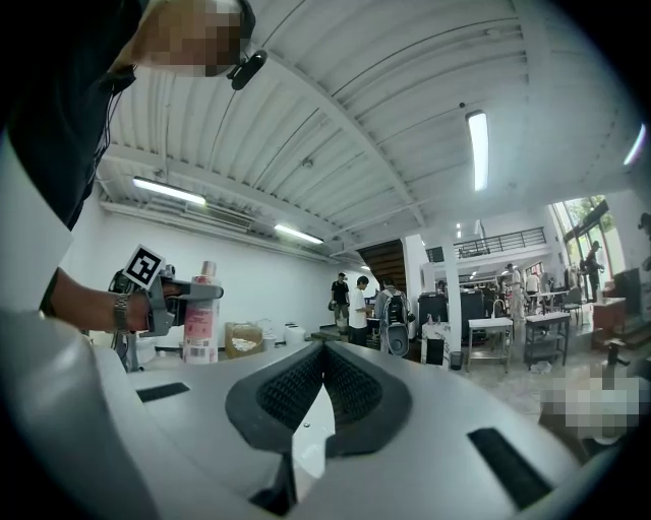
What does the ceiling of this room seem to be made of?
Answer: It seems to be made of corrugated metal sheets held up by beams.
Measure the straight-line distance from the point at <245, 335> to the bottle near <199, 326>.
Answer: 9.3 feet.
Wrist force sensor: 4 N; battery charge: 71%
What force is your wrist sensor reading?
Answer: 4 N
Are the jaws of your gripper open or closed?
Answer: They look closed, with their tips meeting.
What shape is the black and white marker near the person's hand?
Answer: The marker is square.
